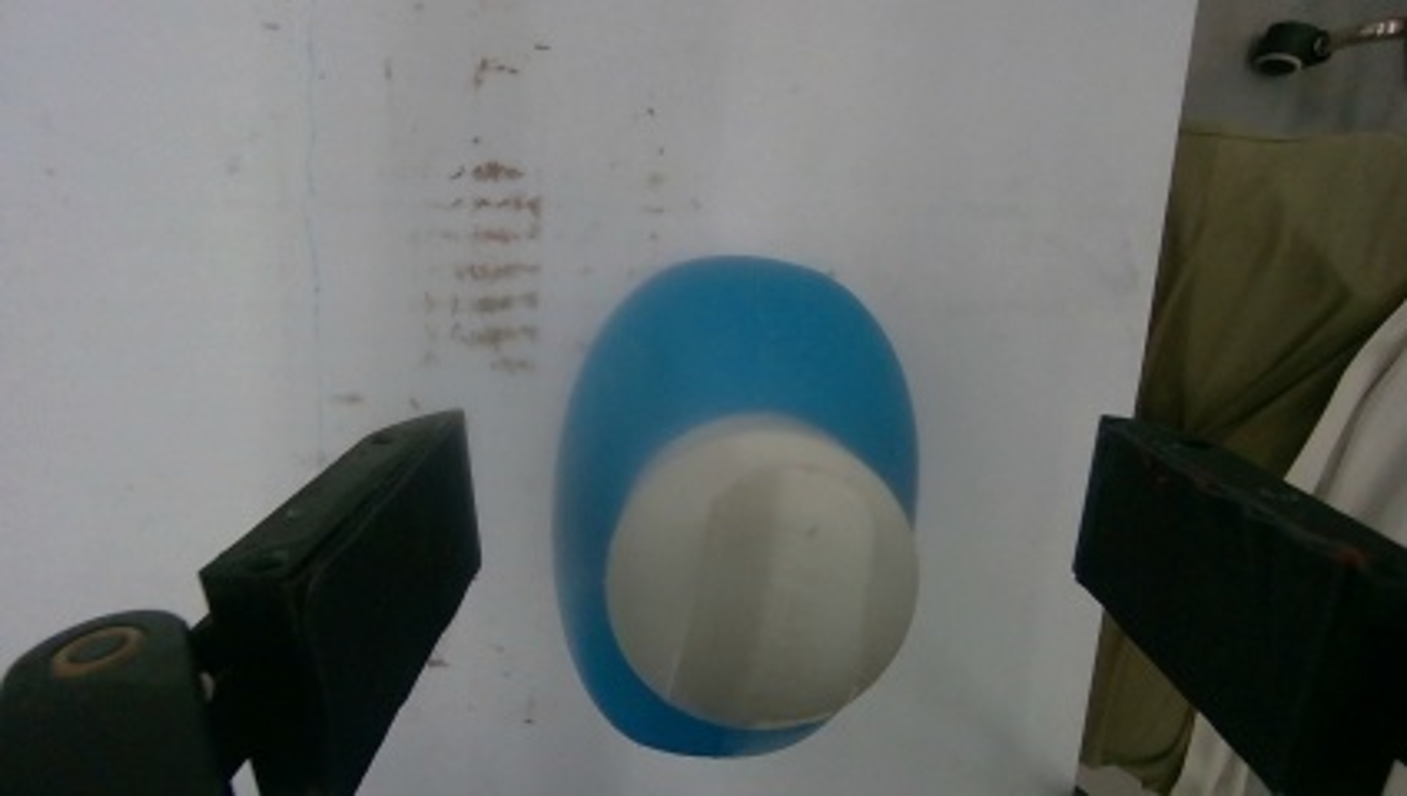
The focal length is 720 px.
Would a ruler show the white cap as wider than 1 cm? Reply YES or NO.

YES

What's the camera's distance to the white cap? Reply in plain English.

The camera is 7.0 cm from the white cap.

